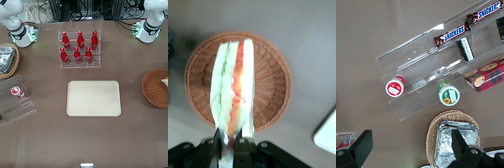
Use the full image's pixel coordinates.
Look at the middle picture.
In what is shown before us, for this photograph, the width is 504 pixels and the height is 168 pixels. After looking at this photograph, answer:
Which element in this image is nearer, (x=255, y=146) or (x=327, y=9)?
(x=255, y=146)

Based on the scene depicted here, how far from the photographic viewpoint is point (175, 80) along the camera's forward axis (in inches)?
16.85

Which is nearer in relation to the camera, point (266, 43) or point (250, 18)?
point (266, 43)

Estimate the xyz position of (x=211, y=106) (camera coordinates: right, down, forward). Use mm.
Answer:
(-46, 26, 152)

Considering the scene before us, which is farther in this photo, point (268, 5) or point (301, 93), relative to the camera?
point (301, 93)

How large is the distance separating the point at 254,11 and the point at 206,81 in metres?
0.24

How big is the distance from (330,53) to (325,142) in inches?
11.53

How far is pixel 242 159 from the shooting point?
8.5 cm

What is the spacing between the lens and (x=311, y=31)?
36.2 cm

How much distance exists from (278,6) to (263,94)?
238 millimetres

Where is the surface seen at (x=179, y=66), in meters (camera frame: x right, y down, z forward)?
(-0.226, -0.054, 0.413)

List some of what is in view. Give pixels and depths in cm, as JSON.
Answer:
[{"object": "sandwich", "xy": [233, 87], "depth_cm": 15.7}, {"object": "empty basket", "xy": [269, 87], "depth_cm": 40.3}]

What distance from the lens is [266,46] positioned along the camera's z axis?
0.33m

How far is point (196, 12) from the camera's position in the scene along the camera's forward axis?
0.36m

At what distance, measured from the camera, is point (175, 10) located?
14.33 inches

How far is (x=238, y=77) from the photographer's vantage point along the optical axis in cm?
16.2

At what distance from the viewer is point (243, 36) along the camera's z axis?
32.5cm

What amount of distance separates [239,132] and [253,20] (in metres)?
0.32
